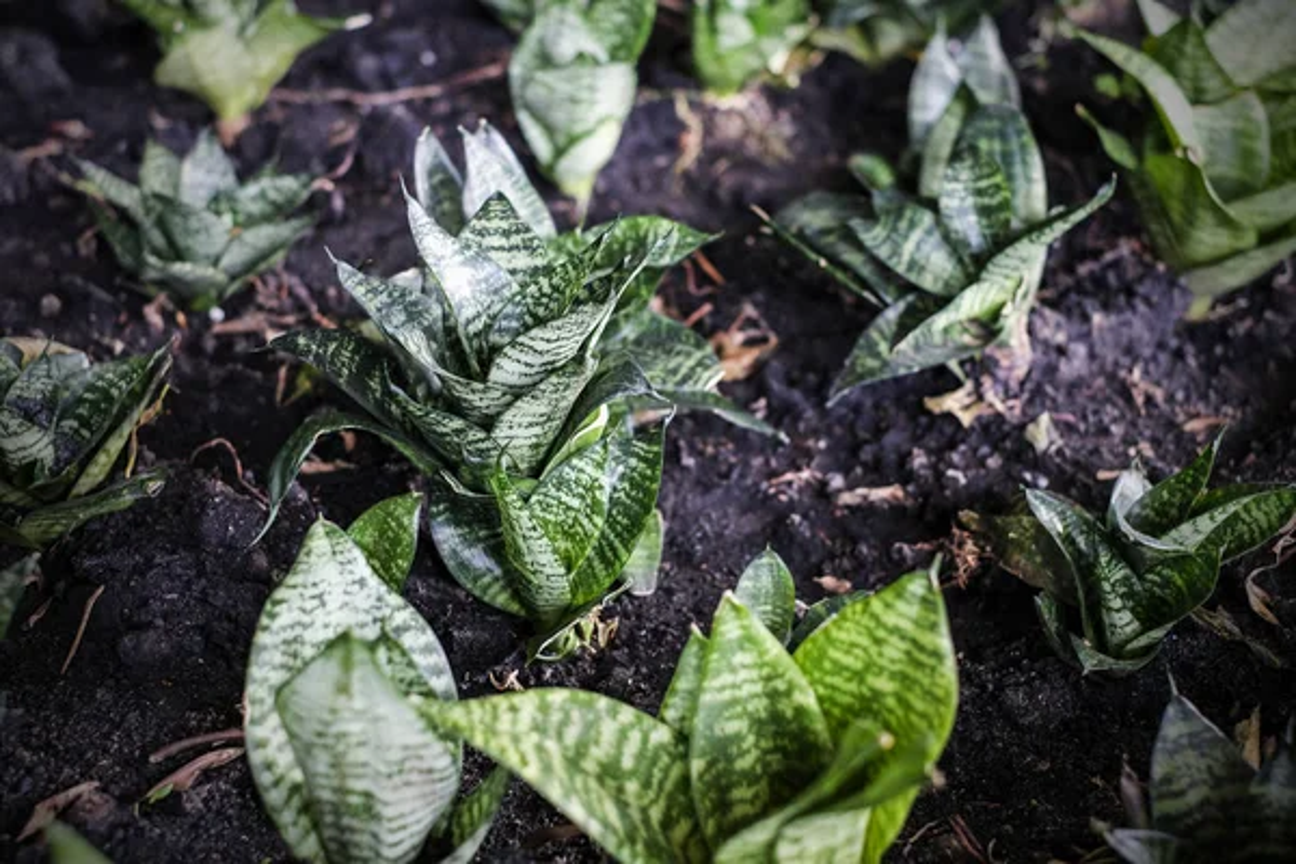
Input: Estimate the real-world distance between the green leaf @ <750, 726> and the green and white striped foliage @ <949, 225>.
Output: Just about 31.5 cm.
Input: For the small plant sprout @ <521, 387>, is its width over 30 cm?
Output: No.
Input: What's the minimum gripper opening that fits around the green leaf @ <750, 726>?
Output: Maybe 4.4 cm.
